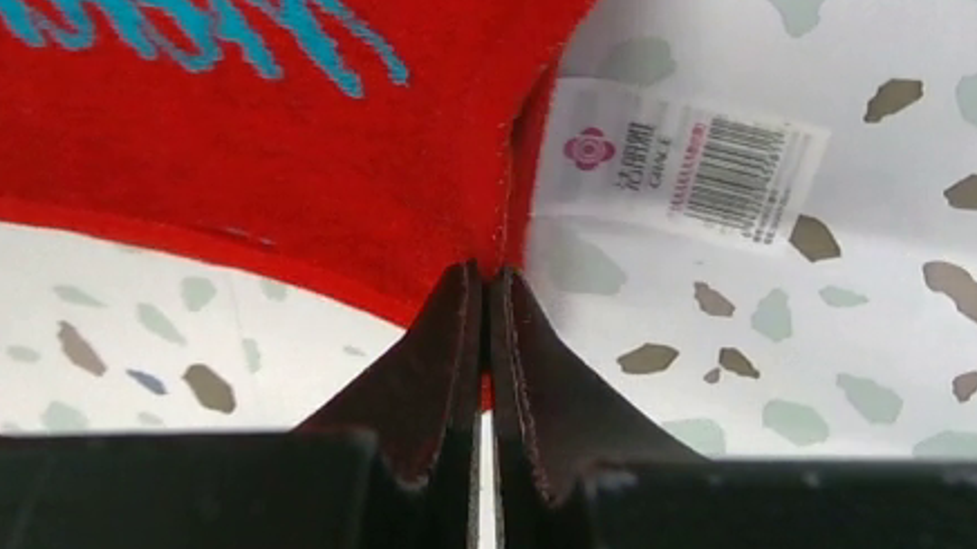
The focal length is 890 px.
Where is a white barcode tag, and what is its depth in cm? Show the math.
Position in the image: (628, 155)
Opposite edges: (545, 143), (811, 183)
Size in the image = sqrt((811 - 545)**2 + (183 - 143)**2) = 269 px
Physical size ~ 4.9 cm
Distance from the camera = focal length * physical size / size in the image = 890 * 4.9 / 269 = 16.2 cm
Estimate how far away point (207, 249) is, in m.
0.20
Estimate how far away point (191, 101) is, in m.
0.17
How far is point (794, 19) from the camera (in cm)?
14.1
